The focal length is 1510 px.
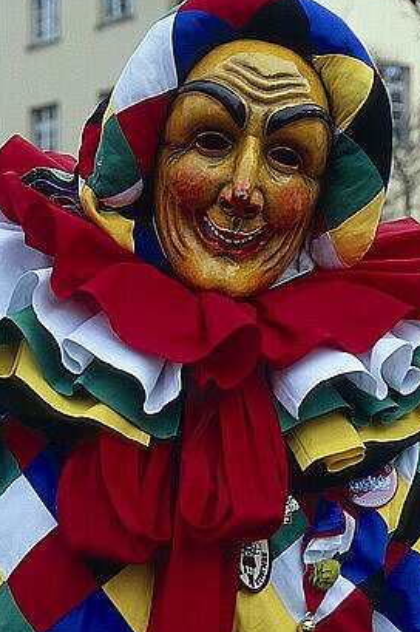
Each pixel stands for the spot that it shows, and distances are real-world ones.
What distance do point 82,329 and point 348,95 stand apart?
514 millimetres

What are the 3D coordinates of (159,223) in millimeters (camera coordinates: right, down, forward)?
(-71, -132, 2140)

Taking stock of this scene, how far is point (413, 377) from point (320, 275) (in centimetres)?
20

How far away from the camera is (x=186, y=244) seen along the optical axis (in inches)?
83.1

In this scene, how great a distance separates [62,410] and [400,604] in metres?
0.58

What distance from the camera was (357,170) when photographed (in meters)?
2.15

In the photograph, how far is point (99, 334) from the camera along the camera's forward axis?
2.00 metres

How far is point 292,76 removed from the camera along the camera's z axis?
212 centimetres

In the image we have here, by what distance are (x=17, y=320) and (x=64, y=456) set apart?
0.73 ft

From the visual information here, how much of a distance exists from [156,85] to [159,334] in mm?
361

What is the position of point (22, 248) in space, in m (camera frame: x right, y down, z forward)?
(-0.26, -0.10, 2.13)

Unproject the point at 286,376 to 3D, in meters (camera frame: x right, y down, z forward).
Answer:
(0.10, 0.08, 2.04)

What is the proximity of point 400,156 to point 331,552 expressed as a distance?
8991 mm

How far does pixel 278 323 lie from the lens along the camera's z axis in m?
2.05

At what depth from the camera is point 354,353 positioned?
80.4 inches

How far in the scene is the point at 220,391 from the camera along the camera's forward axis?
204 cm

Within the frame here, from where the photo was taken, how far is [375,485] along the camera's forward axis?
2.15 m

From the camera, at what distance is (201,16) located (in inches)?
82.9
